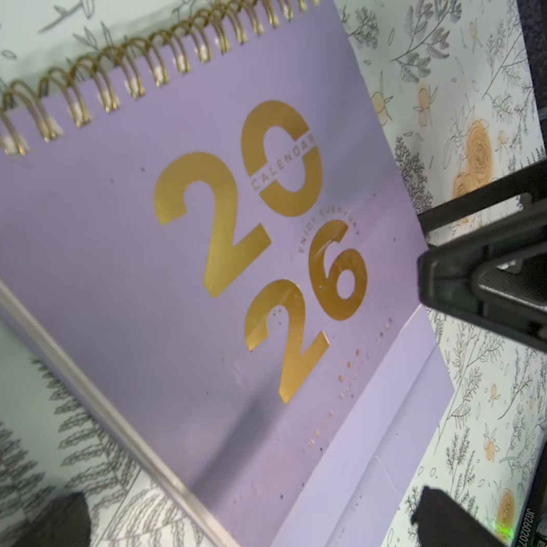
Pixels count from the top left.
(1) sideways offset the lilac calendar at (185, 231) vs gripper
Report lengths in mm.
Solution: Left: 20 millimeters.
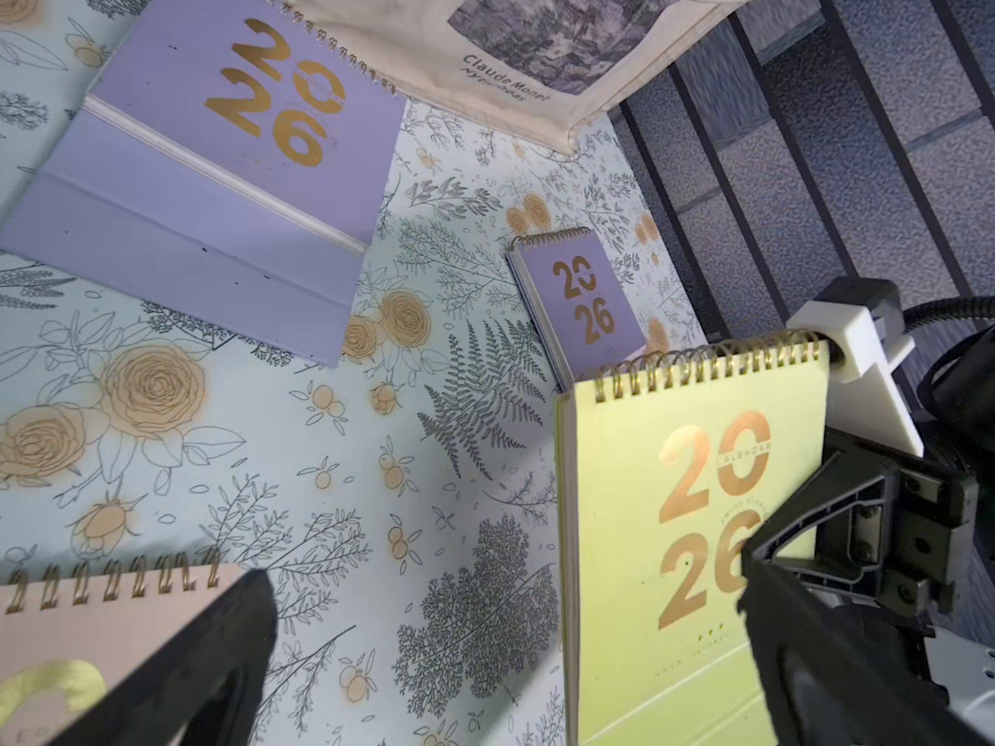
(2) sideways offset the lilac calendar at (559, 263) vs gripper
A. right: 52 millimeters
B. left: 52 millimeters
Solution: A. right: 52 millimeters
